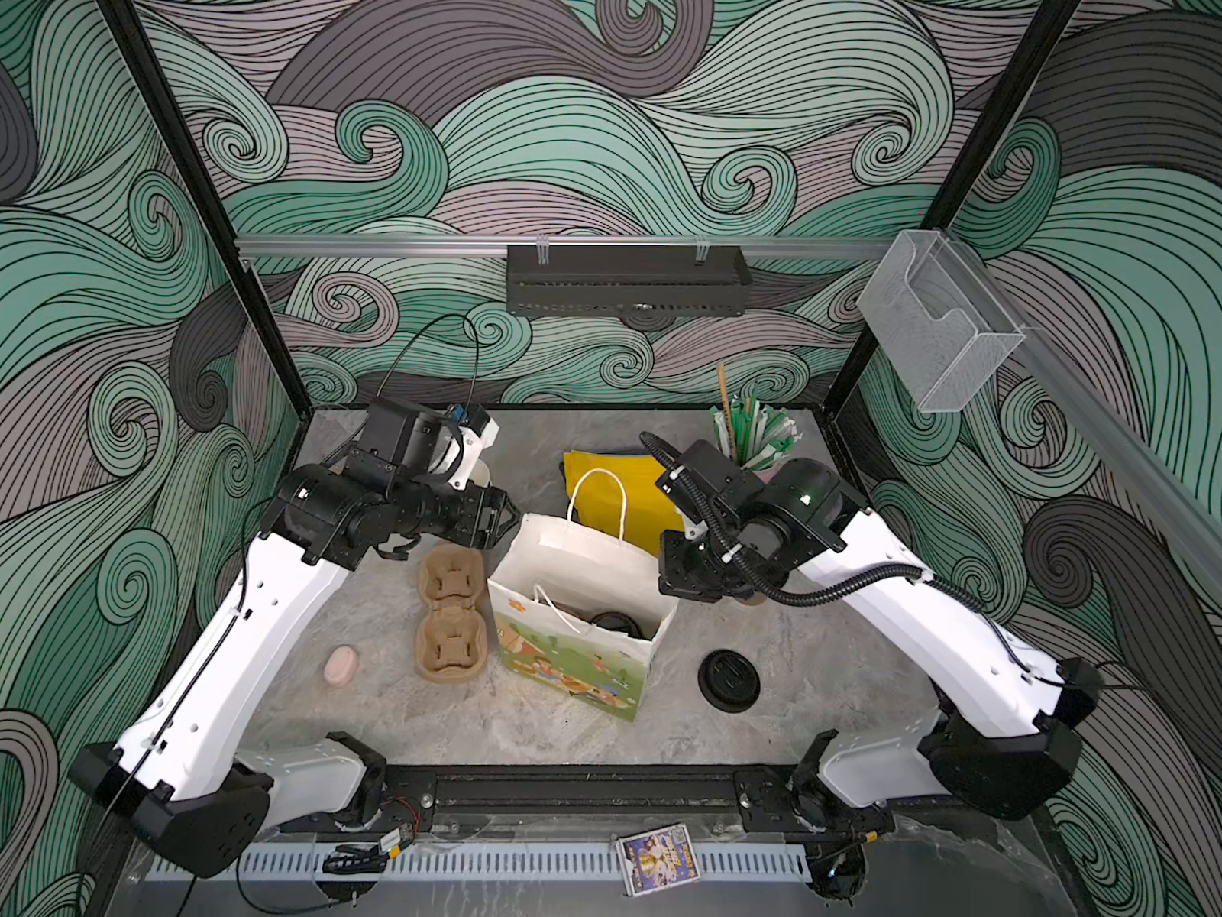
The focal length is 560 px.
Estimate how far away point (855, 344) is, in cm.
113.5
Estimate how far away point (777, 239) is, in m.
0.974
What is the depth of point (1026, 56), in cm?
74.6
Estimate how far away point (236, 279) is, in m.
1.000
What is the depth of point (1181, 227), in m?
0.591
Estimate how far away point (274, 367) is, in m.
1.156
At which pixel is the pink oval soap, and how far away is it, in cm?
(341, 664), 84.0 cm
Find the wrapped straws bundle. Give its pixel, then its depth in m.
(737, 421), 0.954 m
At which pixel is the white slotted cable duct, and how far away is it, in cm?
(512, 861), 71.1 cm
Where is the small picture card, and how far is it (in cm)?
(654, 859), 69.3 cm
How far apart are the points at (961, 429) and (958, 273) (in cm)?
24.6
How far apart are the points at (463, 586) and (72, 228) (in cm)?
70.3
